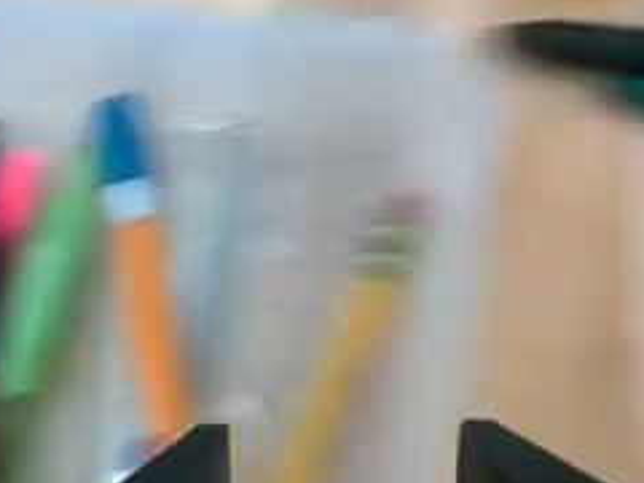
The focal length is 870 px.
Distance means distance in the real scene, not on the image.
What distance is there between the point at column 213, row 186 and the point at column 6, row 334?

Approximately 5.7 cm.

Say the depth of the point at column 355, row 460.

Approximately 18.4 cm.

Need depth of the point at column 103, row 165 from the camera.

Approximately 19.9 cm.

